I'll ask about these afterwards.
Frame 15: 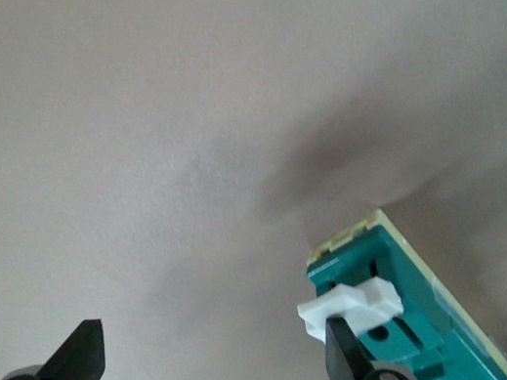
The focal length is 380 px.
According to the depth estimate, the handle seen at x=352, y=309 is fifteen centimetres from the camera.
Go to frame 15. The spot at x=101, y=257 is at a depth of twenty-six centimetres.
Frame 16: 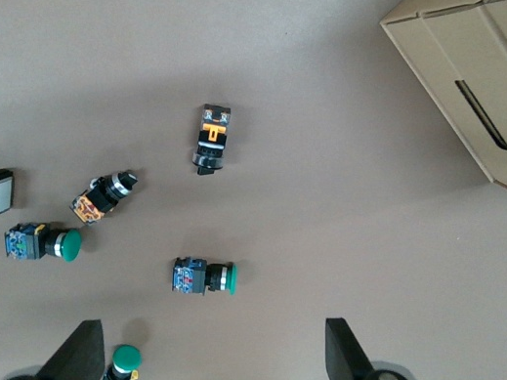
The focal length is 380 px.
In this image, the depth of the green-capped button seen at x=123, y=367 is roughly forty-nine centimetres.
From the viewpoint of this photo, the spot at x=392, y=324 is fifty-three centimetres away.
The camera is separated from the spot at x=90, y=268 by forty-eight centimetres.
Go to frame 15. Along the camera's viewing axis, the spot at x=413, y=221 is nineteen centimetres out.
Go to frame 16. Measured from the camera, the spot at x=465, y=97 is thirty-six centimetres away.
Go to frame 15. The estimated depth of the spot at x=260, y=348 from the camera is twenty-five centimetres.
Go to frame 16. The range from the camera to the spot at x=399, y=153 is forty-five centimetres.
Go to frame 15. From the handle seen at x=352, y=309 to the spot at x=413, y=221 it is six centimetres.
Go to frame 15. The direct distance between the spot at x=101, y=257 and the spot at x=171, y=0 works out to seventeen centimetres.
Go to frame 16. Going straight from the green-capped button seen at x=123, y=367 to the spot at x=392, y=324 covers thirty-seven centimetres.
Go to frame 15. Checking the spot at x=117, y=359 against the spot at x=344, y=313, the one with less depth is the spot at x=344, y=313.
